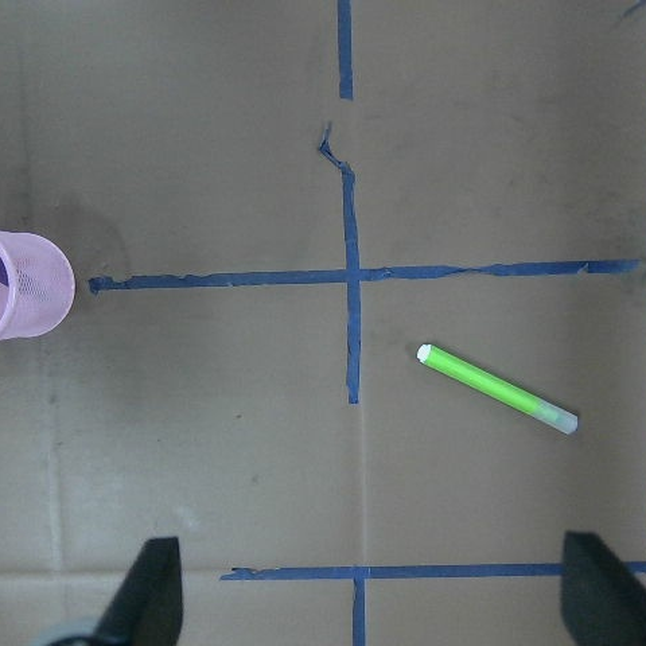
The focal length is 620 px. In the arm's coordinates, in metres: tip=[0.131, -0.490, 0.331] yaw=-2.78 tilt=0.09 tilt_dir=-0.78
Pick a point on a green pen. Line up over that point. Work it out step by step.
Green pen: pixel (434, 357)
Going straight down, the gripper lands at: (354, 392)
Offset right in the picture ≈ 0.062 m
Offset up in the picture ≈ 0.028 m
Picture right, in the arm's axes = (cos(yaw), sin(yaw)) = (cos(-2.78), sin(-2.78)) = (-0.935, -0.354)
Picture up, in the arm's axes = (-sin(yaw), cos(yaw)) = (0.354, -0.935)
Move = offset right * picture right + offset up * picture up = 0.062 * (-0.935, -0.354) + 0.028 * (0.354, -0.935) = (-0.048, -0.048) m
New position = tip + move = (0.131, -0.490) + (-0.048, -0.048) = (0.083, -0.538) m
Length of the move = sqrt((-0.048)^2 + (-0.048)^2) = 0.068 m
Already lined up (within 0.02 m)? 0.068 >= 0.02, so no
